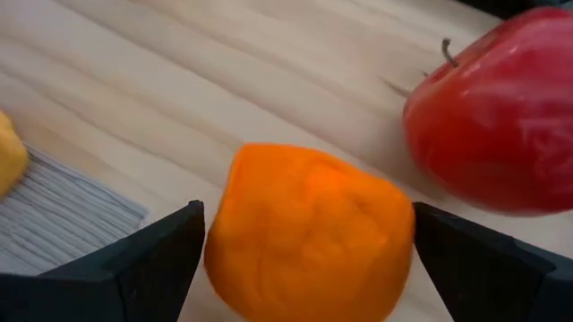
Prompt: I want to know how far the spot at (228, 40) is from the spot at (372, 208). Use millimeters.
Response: 146 mm

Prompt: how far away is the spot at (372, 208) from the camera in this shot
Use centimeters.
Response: 8.6 cm

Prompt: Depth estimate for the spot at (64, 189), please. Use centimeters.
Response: 15.0 cm

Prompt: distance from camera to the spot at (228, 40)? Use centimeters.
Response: 18.3 cm

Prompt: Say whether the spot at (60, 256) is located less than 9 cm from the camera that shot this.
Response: no

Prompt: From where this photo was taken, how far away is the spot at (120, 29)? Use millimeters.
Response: 183 mm

